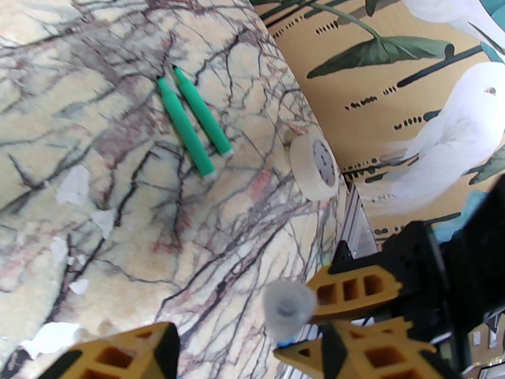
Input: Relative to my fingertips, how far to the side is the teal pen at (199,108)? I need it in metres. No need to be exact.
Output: left: 0.04 metres
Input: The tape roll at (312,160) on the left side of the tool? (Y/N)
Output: N
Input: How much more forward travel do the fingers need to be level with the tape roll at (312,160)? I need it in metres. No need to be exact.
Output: roughly 0.35 metres
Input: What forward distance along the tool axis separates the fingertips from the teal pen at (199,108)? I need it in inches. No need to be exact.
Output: roughly 10 inches
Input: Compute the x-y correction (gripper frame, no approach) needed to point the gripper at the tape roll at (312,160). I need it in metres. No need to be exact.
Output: right: 0.12 metres; down: 0.08 metres
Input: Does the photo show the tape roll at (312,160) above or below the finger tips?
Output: above
